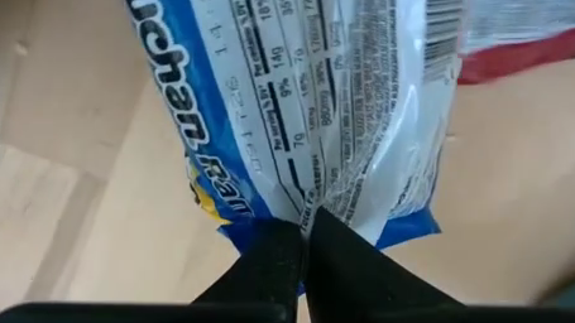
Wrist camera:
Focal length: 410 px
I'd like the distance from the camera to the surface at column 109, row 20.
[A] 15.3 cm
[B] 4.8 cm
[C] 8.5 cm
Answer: A
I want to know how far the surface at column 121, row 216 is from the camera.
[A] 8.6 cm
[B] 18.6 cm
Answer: B
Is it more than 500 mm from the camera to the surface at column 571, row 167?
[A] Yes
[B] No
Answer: B
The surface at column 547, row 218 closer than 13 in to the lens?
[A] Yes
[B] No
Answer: A
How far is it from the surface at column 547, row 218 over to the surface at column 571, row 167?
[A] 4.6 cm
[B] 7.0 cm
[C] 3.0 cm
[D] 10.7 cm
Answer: C
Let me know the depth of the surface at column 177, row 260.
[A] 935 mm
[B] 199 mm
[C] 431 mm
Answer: B
